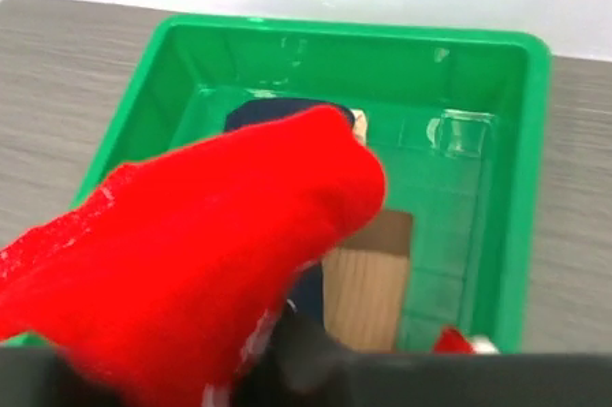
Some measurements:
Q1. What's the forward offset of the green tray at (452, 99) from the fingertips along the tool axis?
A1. Estimated 7.7 inches.

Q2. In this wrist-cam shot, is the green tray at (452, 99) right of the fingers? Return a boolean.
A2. True

